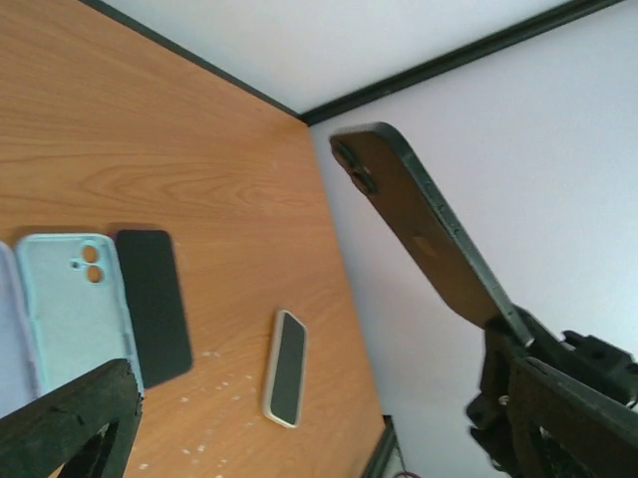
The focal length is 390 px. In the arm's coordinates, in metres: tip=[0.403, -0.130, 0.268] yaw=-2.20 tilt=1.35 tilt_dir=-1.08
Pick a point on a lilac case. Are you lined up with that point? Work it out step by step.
Lilac case: pixel (18, 373)
Going straight down, the gripper lands: left of the picture
Offset right in the picture ~ 0.050 m
Offset up in the picture ~ 0.052 m
Picture right, in the arm's axes = (cos(yaw), sin(yaw)) = (cos(-2.20), sin(-2.20)) = (-0.589, -0.808)
Picture up, in the arm's axes = (-sin(yaw), cos(yaw)) = (0.808, -0.589)
Move = offset right * picture right + offset up * picture up = 0.050 * (-0.589, -0.808) + 0.052 * (0.808, -0.589) = (0.013, -0.071) m
Target = tip + move = (0.403, -0.130) + (0.013, -0.071) = (0.416, -0.201) m
Length of the move = sqrt(0.013**2 + (-0.071)**2) = 0.072 m
Lined up (within 0.02 m)? 0.072 >= 0.02, so no
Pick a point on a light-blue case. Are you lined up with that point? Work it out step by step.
Light-blue case: pixel (78, 316)
Going straight down, the gripper lands: left of the picture
Offset right in the picture ~ 0.073 m
Offset up in the picture ~ 0.104 m
Picture right, in the arm's axes = (cos(yaw), sin(yaw)) = (cos(-2.20), sin(-2.20)) = (-0.589, -0.808)
Picture up, in the arm's axes = (-sin(yaw), cos(yaw)) = (0.808, -0.589)
Move = offset right * picture right + offset up * picture up = 0.073 * (-0.589, -0.808) + 0.104 * (0.808, -0.589) = (0.041, -0.120) m
Target = tip + move = (0.403, -0.130) + (0.041, -0.120) = (0.444, -0.250) m
Length of the move = sqrt(0.041**2 + (-0.120)**2) = 0.127 m
Lined up (within 0.02 m)? 0.127 >= 0.02, so no
